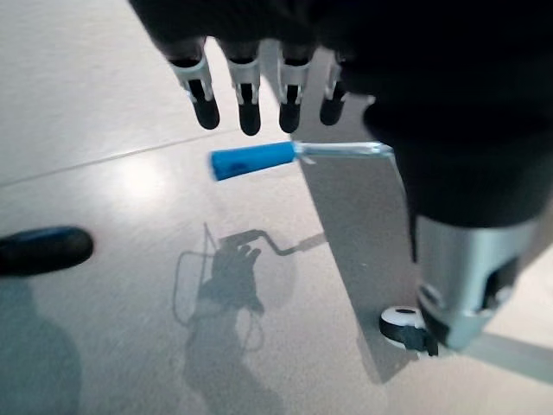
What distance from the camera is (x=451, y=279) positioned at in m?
0.104

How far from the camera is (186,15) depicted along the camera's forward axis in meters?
0.071

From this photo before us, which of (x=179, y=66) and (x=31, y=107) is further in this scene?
(x=31, y=107)

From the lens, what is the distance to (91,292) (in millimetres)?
431

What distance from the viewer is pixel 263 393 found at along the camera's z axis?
49.4 centimetres

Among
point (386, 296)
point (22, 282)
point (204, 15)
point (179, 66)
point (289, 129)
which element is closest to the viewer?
point (204, 15)

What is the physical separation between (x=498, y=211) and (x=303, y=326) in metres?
0.504

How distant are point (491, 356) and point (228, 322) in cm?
43.9

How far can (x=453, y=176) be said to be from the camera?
0.070 m

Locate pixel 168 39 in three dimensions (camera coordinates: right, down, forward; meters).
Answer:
(-0.034, -0.056, 0.082)

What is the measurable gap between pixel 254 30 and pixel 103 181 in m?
0.487

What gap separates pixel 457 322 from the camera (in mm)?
128

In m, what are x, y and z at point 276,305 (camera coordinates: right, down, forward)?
(-0.011, 0.160, 0.521)

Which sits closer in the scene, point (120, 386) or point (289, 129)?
point (289, 129)

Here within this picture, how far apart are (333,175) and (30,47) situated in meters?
0.606

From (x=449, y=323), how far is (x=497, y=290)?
2.7 cm

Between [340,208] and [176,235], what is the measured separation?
34.8 cm

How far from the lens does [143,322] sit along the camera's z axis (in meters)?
0.448

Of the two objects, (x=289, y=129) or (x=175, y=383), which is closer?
(x=289, y=129)

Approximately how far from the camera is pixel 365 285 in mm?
590

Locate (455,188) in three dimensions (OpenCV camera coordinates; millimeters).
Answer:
(47, -10, 73)

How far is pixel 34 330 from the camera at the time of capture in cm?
40.2

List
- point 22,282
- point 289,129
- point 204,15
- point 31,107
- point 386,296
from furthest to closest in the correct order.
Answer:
point 386,296 > point 31,107 > point 22,282 > point 289,129 > point 204,15
